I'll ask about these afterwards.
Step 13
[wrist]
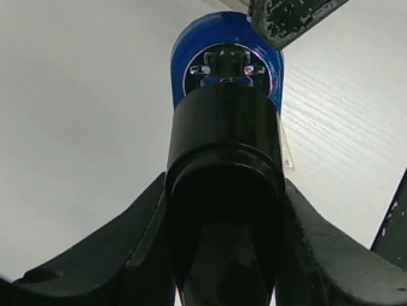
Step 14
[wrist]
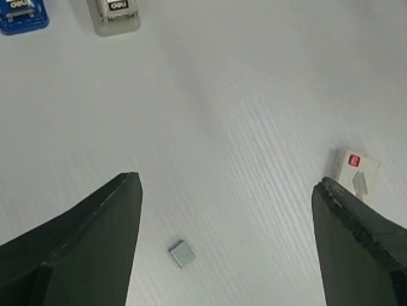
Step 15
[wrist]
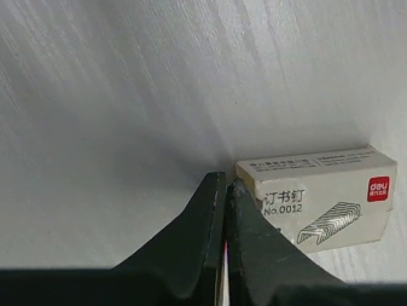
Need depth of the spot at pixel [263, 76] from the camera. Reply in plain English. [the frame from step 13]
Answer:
5.8 inches, roughly.
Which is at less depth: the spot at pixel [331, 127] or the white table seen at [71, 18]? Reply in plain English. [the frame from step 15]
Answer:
Looks like the white table seen at [71, 18].
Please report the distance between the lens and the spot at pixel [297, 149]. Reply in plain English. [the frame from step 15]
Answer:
Roughly 6.1 inches from the viewpoint.
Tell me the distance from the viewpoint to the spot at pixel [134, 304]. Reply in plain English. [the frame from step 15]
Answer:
The camera is 1.3 inches from the spot at pixel [134, 304].
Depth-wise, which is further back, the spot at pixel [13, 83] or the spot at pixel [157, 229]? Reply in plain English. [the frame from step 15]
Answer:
The spot at pixel [157, 229], by depth.
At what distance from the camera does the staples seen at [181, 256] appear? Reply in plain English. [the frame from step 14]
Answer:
Close to 13.1 inches.
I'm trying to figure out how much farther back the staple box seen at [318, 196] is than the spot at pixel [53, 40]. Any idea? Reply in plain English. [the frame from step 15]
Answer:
1.0 inches behind.
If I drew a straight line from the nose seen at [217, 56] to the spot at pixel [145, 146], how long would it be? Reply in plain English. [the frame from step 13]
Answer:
Approximately 7.6 inches.
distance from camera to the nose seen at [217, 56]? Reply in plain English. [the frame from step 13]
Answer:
Its depth is about 5.6 inches.
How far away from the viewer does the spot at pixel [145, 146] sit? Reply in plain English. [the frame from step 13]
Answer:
Around 13.0 inches.
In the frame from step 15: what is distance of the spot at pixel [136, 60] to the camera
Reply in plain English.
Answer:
Looks like 4.9 inches.
